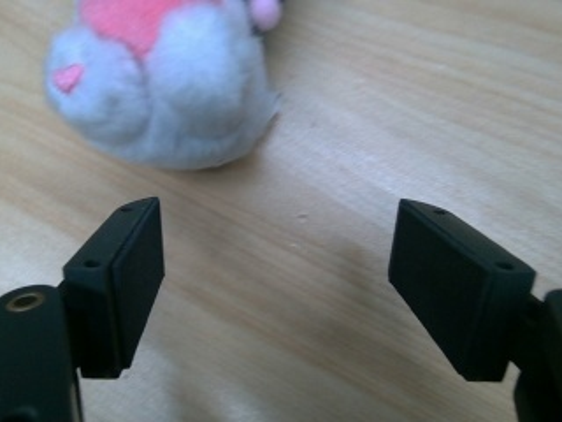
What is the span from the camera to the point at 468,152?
130 millimetres

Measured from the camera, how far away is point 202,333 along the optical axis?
112 mm

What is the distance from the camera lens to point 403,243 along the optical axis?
0.308 feet

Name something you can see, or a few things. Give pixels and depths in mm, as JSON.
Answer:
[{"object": "plush toy", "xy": [164, 97], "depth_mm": 80}]

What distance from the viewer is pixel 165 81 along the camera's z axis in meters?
0.078

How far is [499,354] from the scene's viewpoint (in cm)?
7.3

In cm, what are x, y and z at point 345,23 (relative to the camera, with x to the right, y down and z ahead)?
(2.2, -6.7, 13.8)

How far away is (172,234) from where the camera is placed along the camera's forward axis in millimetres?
118

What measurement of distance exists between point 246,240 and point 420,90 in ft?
0.255

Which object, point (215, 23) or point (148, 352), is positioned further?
point (148, 352)

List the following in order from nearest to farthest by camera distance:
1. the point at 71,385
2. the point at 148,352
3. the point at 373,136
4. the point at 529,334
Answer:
the point at 71,385 → the point at 529,334 → the point at 148,352 → the point at 373,136

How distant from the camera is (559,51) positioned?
5.51 inches

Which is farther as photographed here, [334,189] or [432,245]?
[334,189]

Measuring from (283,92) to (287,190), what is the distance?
35mm

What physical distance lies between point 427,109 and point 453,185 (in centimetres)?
2.7

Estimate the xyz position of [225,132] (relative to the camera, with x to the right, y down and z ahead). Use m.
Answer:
(-0.014, -0.019, 0.092)

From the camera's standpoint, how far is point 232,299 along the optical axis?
0.375 feet

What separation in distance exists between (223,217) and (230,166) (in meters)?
0.017
